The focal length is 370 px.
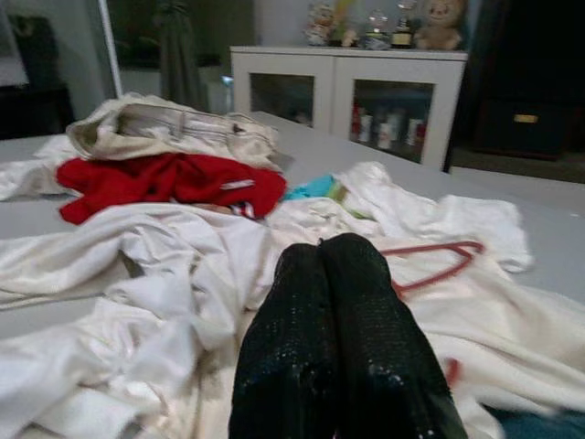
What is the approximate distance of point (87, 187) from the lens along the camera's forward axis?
55.1cm

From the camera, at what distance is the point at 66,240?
0.373 m

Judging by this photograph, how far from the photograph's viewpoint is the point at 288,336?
0.199 ft

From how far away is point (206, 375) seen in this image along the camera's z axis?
0.264m

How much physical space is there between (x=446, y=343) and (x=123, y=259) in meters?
0.301

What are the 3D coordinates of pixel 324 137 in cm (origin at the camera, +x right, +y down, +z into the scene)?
(8.1, -19.9, 94.6)

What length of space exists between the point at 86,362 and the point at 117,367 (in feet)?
0.068

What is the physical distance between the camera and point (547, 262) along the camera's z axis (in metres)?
0.445

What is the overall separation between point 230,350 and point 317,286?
0.727 feet

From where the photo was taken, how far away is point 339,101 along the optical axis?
1.269 meters

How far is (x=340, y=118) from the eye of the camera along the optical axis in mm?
1294

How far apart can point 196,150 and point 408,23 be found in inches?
45.92

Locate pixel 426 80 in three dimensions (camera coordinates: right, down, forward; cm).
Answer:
(41.1, -41.5, 113.4)

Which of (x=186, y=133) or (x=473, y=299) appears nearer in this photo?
(x=473, y=299)

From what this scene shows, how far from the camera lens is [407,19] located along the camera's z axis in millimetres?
1385

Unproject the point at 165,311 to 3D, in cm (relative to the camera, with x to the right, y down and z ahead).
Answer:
(-10.1, 7.6, 29.0)

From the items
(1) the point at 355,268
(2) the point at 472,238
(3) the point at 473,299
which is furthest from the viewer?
(2) the point at 472,238

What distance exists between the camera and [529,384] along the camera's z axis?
0.239 m

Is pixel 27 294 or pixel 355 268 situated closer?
pixel 355 268

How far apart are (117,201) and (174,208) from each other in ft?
0.615

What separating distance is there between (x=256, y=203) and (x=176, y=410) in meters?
0.314

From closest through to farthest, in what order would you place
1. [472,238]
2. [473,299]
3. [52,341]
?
1. [52,341]
2. [473,299]
3. [472,238]
